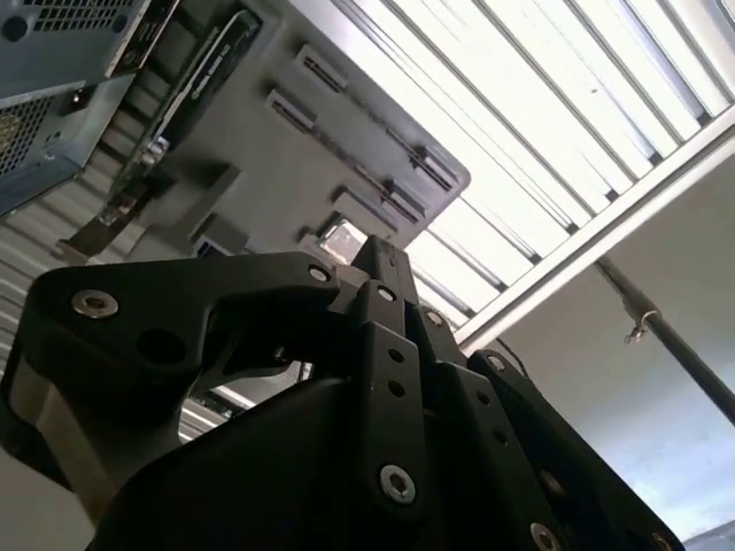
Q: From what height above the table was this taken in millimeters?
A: 350
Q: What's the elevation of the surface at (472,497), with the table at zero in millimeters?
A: 307
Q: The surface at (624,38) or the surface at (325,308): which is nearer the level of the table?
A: surface at (624,38)
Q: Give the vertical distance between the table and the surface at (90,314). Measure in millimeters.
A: 295
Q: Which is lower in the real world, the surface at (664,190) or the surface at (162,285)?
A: surface at (664,190)
